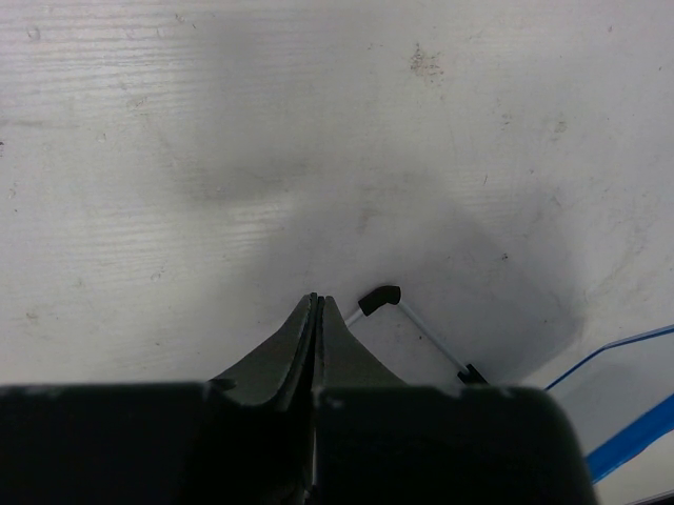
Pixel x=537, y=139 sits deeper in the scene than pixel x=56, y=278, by 32 millimetres.
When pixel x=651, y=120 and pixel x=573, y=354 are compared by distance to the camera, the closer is pixel x=651, y=120.
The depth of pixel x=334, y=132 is 204 millimetres.
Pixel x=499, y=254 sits 260 millimetres from the camera.
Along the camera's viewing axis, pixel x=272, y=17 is 177 millimetres out.
